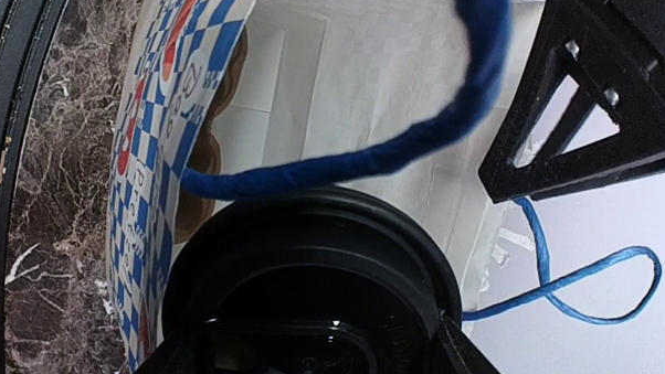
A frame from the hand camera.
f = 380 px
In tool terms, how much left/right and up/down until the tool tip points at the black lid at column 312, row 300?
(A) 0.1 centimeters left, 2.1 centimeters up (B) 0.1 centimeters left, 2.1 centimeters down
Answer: (A) 0.1 centimeters left, 2.1 centimeters up
